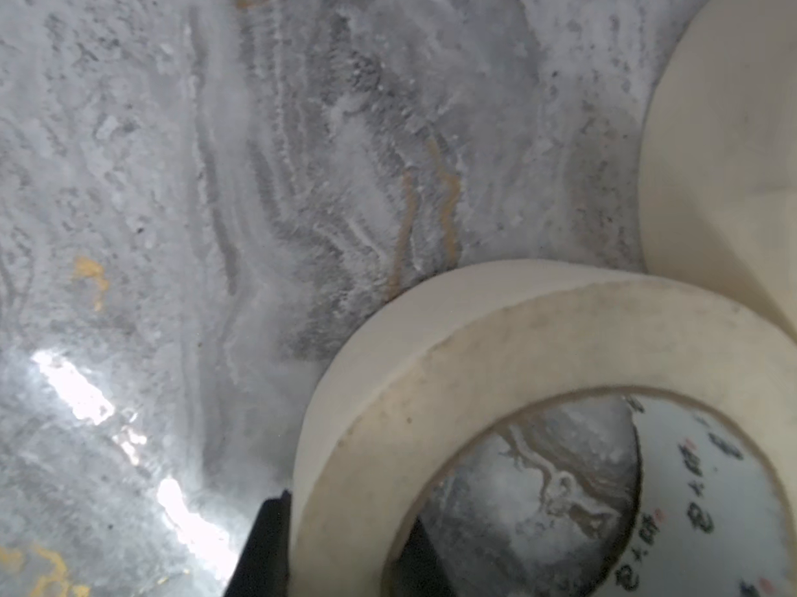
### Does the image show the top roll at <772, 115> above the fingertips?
Yes.

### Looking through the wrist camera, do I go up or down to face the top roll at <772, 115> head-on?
In image space, the end effector points at the top roll at <772, 115> after moving up.

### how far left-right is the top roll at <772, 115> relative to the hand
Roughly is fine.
The side offset from the fingertips to the top roll at <772, 115> works out to 80 mm to the right.

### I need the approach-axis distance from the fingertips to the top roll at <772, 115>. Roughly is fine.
The forward distance from the fingertips along the gripper's pointing direction to the top roll at <772, 115> is 23 mm.

